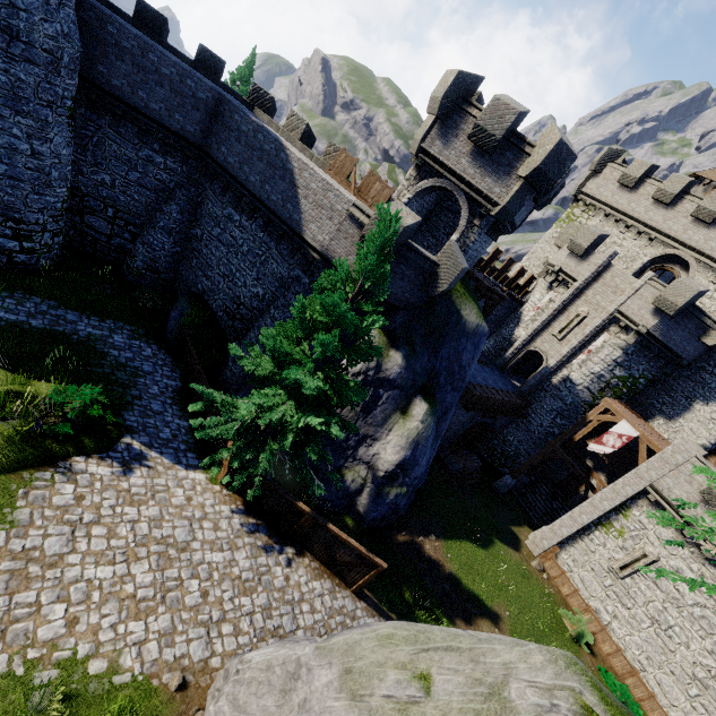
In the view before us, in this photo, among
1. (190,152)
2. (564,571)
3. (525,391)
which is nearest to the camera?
(190,152)

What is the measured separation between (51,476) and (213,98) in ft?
54.1

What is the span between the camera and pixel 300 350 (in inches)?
480

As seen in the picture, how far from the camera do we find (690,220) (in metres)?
25.0

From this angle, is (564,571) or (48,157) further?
(564,571)

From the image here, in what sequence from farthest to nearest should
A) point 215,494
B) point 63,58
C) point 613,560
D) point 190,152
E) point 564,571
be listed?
1. point 564,571
2. point 613,560
3. point 190,152
4. point 63,58
5. point 215,494

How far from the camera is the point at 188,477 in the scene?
1167cm

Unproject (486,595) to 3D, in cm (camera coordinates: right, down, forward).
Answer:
(643, 1186, 1806)

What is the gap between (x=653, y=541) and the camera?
1944cm

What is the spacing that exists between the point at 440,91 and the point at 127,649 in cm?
2165

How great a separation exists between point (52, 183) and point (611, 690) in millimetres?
35361

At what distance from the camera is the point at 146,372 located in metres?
15.5

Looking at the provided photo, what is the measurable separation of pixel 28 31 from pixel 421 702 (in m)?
21.7

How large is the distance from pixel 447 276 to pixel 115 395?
1369 cm

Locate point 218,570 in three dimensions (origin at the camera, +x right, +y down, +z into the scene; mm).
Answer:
(-3833, 5846, 9948)

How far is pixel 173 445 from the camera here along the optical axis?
12.5 m

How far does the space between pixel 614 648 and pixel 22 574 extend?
1055 inches

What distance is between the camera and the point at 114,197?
60.4ft

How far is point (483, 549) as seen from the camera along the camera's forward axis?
20.6m

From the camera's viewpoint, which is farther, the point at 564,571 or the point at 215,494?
the point at 564,571

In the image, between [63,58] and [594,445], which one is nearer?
[63,58]

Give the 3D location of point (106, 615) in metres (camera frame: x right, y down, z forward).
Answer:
(-5.29, 5.43, 7.61)

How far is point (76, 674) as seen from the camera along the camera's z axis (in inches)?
263
